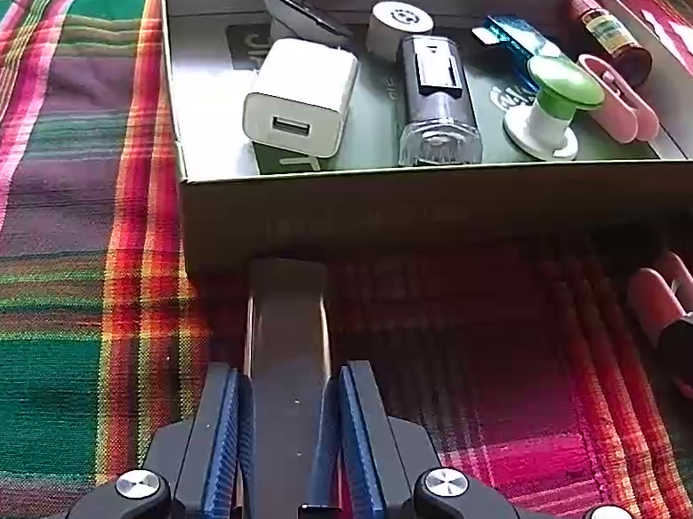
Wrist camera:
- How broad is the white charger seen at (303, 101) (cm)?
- 3.1 centimetres
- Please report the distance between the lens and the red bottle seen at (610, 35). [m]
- 0.227 metres
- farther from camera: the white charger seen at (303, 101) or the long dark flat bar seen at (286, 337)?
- the white charger
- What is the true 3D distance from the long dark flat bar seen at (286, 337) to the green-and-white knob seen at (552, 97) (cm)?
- 13.7 centimetres
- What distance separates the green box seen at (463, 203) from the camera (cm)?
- 14.8 centimetres
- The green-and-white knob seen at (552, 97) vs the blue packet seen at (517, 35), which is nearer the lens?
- the green-and-white knob
